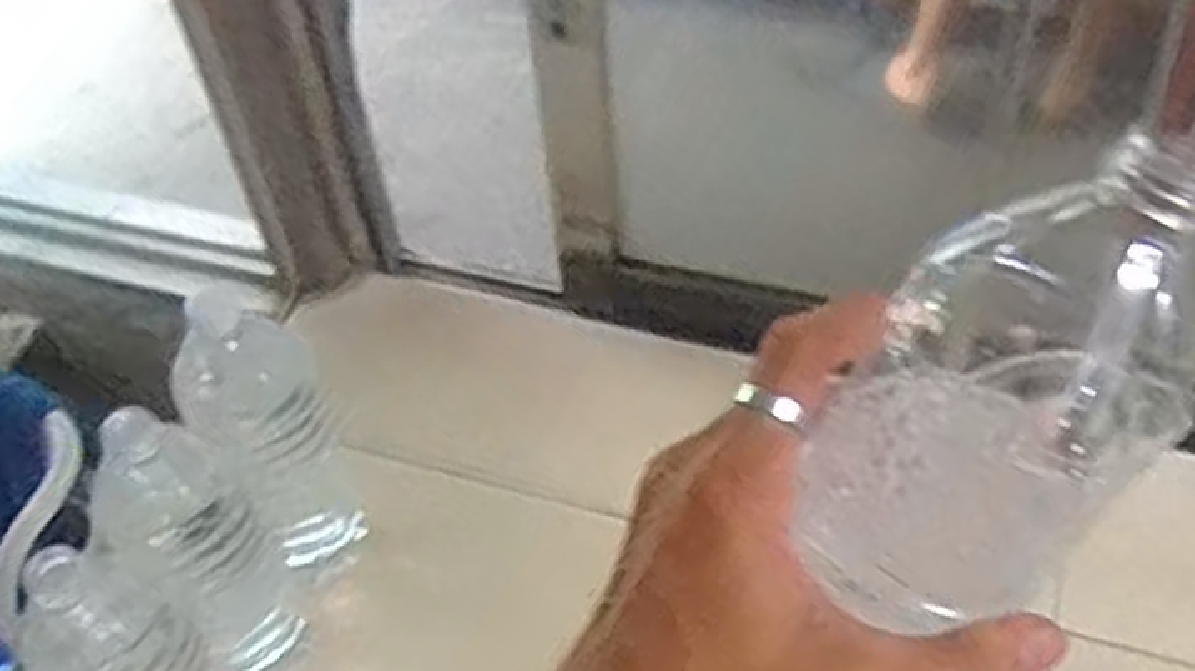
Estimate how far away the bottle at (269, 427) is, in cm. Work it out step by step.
Opposite edges: (186, 299), (363, 539)
Physical size ≈ 18.1 cm
Size in pixels = sqrt((363 - 186)^2 + (539 - 299)^2) = 298 px
Focal length ≈ 1270 px
Depth = focal length * physical size / size in pixels = 1270 * 18.1 / 298 = 77.1 cm
